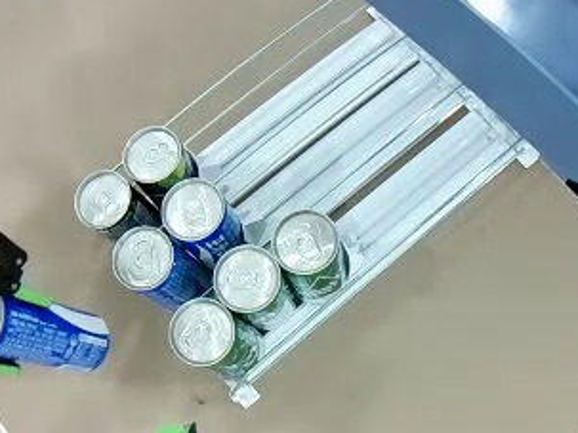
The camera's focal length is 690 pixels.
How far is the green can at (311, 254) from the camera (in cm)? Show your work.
True size ~ 4.6 cm
Edge pixels: (285, 268), (340, 240)
Size in pixels = sqrt((340 - 285)**2 + (268 - 240)**2) = 62 px
Depth = focal length * true size / size in pixels = 690 * 4.6 / 62 = 51.2 cm
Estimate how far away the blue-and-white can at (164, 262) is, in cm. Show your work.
True size ~ 4.6 cm
Edge pixels: (140, 292), (178, 246)
Size in pixels = sqrt((178 - 140)**2 + (292 - 246)**2) = 60 px
Depth = focal length * true size / size in pixels = 690 * 4.6 / 60 = 52.9 cm
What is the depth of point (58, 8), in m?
0.74
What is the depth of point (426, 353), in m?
0.64
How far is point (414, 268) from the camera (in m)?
0.66
